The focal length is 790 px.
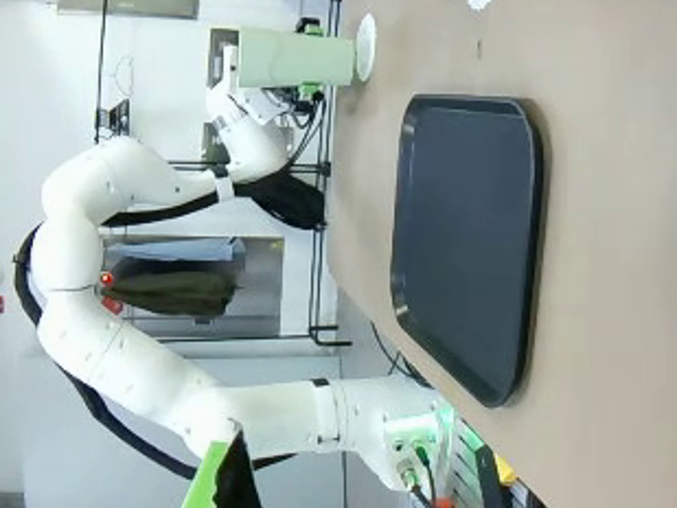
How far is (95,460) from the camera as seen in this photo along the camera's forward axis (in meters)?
4.493

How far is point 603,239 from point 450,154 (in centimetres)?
29.1

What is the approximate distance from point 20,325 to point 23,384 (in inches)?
13.51

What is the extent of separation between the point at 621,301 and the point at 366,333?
12.269 feet

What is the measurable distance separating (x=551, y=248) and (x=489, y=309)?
0.392 ft

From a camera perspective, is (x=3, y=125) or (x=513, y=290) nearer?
(x=513, y=290)

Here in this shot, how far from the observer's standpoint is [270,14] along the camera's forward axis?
4.368m

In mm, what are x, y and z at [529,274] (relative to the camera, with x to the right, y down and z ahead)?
(148, 17, 609)

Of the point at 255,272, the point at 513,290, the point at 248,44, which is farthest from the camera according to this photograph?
the point at 255,272

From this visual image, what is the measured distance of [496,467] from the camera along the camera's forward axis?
3.198 feet

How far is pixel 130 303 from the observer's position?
420.1cm

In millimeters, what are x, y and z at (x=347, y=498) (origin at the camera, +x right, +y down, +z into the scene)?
(30, 1584, 5020)

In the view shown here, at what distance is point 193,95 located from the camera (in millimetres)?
4353

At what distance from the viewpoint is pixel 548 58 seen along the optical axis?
58.7 centimetres

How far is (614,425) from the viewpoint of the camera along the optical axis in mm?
498

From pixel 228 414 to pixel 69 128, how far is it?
3532mm

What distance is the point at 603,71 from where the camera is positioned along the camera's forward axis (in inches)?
20.22

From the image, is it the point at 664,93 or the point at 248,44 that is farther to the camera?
the point at 248,44

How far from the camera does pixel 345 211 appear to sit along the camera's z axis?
1207 mm

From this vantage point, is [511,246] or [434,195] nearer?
[511,246]

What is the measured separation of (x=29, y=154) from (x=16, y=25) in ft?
2.369

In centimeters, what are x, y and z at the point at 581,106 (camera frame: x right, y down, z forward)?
(17.2, -10.6, 54.3)

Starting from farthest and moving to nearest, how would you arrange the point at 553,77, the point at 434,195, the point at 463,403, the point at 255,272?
the point at 255,272 > the point at 434,195 > the point at 463,403 > the point at 553,77
